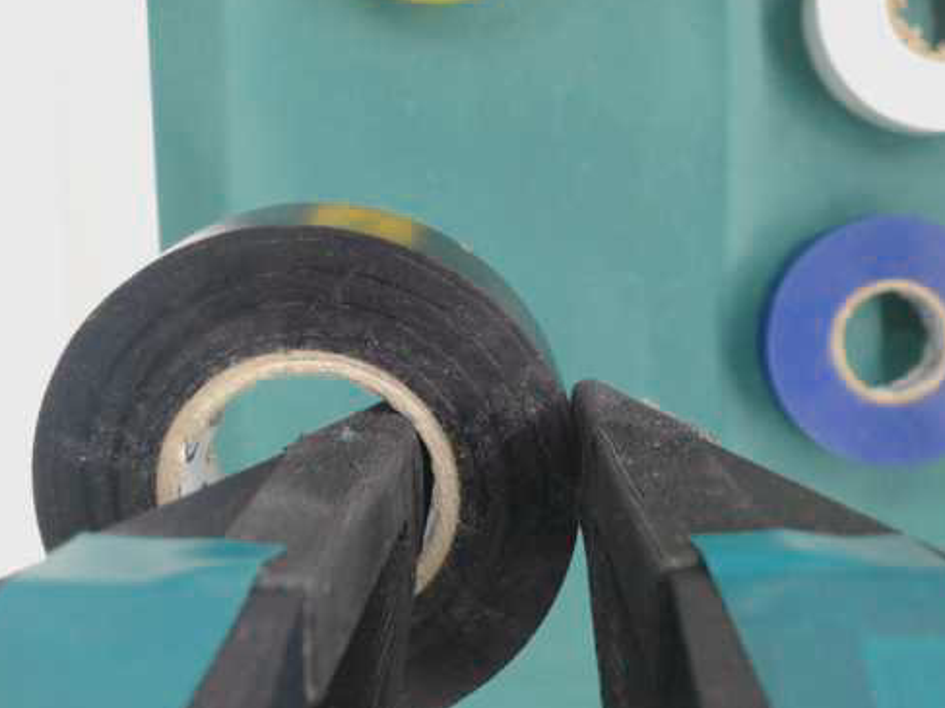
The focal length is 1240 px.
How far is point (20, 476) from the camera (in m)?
0.39
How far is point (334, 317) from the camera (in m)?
0.15
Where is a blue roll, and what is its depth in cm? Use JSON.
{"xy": [912, 419], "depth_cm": 37.1}
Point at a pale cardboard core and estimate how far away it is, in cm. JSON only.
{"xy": [187, 466], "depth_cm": 15.2}
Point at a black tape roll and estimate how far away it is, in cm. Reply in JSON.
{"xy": [346, 291], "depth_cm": 14.5}
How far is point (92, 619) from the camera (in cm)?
8.2
